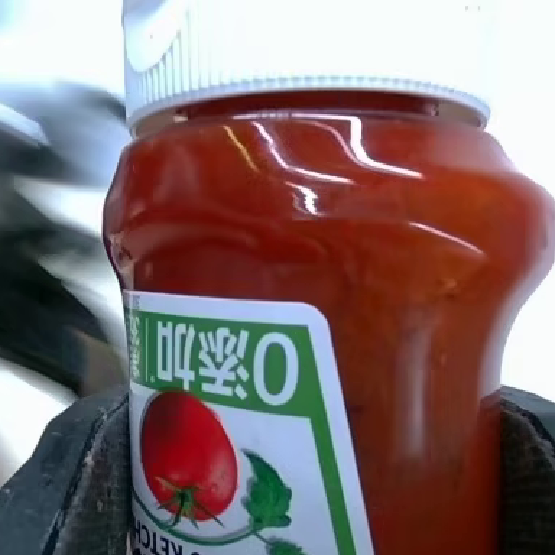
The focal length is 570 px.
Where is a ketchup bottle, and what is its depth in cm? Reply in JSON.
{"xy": [330, 249], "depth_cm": 6.2}
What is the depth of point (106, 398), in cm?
9.0
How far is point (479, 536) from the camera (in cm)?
7.6
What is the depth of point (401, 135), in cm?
6.4
